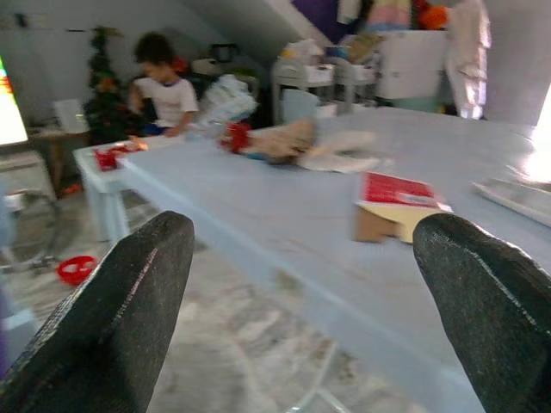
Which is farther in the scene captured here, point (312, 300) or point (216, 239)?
point (216, 239)

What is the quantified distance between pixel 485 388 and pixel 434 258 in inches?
1.20

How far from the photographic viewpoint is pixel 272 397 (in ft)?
3.08

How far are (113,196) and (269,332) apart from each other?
701mm

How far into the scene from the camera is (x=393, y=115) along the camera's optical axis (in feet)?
2.71

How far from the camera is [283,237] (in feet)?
0.99

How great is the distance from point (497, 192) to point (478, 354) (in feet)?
1.24

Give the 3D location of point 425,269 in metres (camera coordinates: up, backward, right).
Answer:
(-0.018, -0.098, 0.043)

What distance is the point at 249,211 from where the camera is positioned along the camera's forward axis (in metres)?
0.35

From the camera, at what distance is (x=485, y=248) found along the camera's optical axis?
0.07 metres

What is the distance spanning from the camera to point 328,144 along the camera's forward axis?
1.538 feet

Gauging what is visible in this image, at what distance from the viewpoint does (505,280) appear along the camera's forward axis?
0.07 m

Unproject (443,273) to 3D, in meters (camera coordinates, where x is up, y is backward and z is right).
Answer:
(-0.017, -0.086, 0.042)

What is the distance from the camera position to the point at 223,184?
417 millimetres

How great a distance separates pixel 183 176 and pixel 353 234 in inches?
9.39

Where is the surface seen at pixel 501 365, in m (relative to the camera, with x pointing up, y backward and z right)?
(-0.031, -0.067, 0.044)

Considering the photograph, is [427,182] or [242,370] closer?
[427,182]

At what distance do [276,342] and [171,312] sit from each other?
1.10m

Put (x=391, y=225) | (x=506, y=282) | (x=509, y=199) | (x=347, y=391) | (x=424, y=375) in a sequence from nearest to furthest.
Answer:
(x=506, y=282) → (x=424, y=375) → (x=391, y=225) → (x=509, y=199) → (x=347, y=391)

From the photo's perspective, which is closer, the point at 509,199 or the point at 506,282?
the point at 506,282

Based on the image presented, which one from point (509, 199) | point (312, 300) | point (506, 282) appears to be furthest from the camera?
point (509, 199)

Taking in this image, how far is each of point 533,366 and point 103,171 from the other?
54.23 inches

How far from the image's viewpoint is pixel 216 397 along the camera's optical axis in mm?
937
